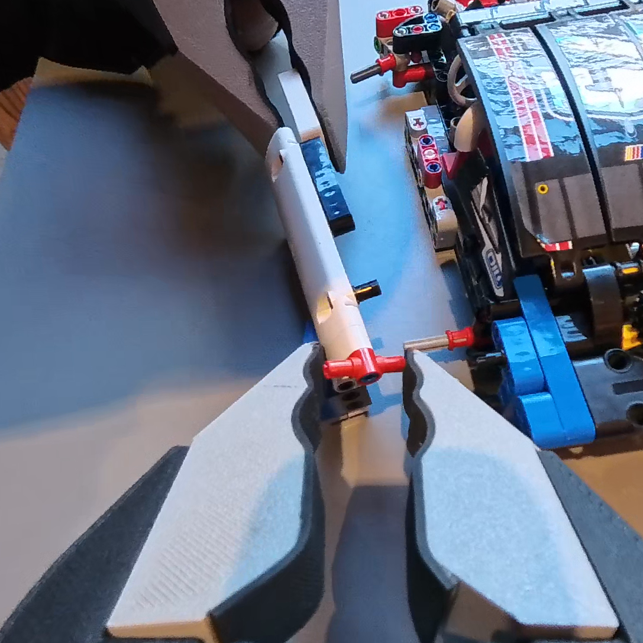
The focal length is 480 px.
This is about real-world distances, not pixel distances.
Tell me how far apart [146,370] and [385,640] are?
134 mm

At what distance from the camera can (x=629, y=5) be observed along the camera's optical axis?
0.17 meters

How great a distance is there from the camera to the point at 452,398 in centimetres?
10.6

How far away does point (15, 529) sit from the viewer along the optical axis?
0.548 feet

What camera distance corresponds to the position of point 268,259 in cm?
22.0

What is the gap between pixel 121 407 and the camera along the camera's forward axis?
18.9cm

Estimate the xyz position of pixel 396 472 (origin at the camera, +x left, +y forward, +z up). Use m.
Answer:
(-0.027, 0.157, -0.055)

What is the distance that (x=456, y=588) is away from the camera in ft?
0.20

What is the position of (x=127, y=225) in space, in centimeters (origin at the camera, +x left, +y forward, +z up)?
(8.8, 24.4, 4.0)

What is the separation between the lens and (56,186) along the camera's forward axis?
0.27 meters

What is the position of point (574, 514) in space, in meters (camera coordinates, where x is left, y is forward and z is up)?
(-0.043, 0.072, -0.033)

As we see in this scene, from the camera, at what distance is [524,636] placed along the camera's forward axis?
54mm

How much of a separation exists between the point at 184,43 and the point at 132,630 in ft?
0.65

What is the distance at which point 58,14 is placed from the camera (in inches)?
11.74
